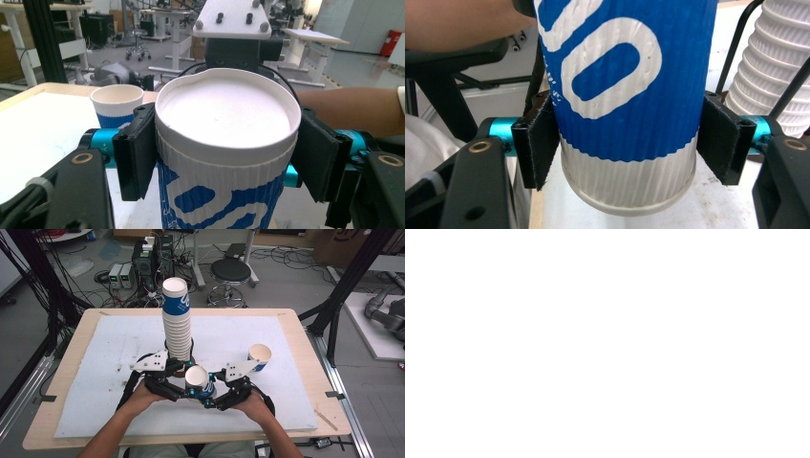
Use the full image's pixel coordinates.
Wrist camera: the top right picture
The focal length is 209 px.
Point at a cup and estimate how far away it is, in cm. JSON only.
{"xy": [620, 95], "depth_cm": 6.6}
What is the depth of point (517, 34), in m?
1.882
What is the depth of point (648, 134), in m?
0.071
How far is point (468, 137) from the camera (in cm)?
47.2
